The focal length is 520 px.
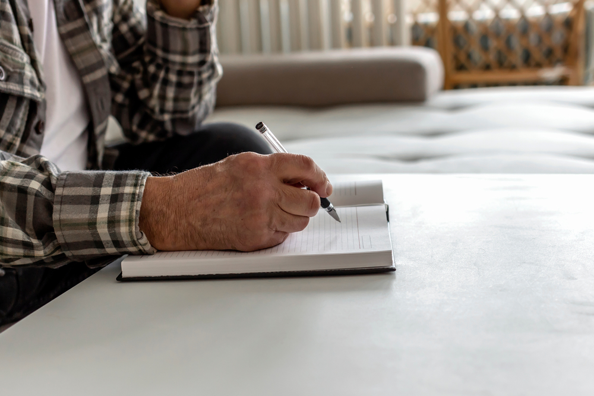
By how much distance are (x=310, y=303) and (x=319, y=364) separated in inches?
2.8

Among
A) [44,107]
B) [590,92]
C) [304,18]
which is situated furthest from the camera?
[304,18]

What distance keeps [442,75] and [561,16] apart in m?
1.06

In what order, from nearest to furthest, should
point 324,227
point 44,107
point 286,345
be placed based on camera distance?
point 286,345
point 324,227
point 44,107

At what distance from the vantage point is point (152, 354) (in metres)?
0.31

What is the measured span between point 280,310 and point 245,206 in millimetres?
99

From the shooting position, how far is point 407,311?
335mm

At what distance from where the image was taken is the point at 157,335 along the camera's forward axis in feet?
1.09

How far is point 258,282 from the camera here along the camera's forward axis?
0.40m

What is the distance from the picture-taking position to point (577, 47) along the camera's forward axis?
2.49 metres

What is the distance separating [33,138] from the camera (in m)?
0.57

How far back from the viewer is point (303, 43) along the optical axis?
2.16 meters

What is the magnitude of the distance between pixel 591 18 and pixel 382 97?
4.96ft

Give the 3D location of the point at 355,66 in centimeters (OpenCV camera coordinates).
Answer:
(18, -40, 156)

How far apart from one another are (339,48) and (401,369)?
202 centimetres

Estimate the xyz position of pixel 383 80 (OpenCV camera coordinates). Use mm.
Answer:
(257, -350, 1539)

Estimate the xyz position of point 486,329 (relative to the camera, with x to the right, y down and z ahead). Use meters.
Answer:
(0.11, 0.08, 0.31)

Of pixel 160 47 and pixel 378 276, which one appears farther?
pixel 160 47

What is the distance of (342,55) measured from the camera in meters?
1.66

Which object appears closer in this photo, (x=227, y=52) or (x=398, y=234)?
(x=398, y=234)

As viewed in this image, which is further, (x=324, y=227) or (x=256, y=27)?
(x=256, y=27)

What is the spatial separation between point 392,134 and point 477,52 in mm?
1751

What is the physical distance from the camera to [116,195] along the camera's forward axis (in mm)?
424
